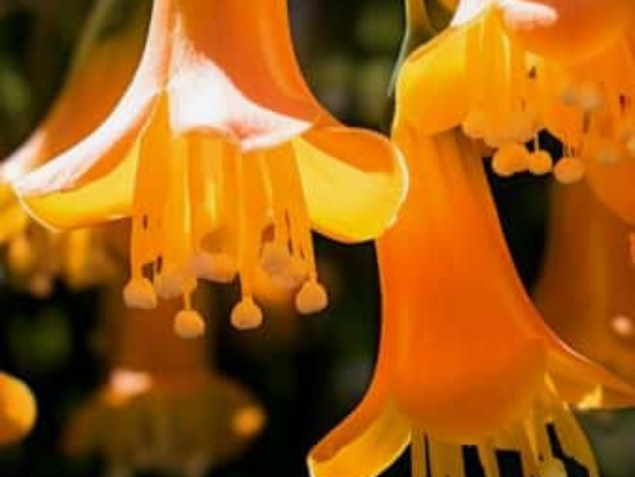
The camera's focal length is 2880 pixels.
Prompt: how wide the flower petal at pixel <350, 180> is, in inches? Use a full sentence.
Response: The width of the flower petal at pixel <350, 180> is 0.5 in.

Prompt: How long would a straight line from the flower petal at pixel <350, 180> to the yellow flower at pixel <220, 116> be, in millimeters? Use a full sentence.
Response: Taking depth into account, the flower petal at pixel <350, 180> and the yellow flower at pixel <220, 116> are 17 mm apart.

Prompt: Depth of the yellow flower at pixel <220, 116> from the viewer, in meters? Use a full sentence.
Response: From where the picture was taken, the yellow flower at pixel <220, 116> is about 0.291 m away.

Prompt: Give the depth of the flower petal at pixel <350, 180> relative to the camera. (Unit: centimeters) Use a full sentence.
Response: The flower petal at pixel <350, 180> sits 30.0 cm from the camera.

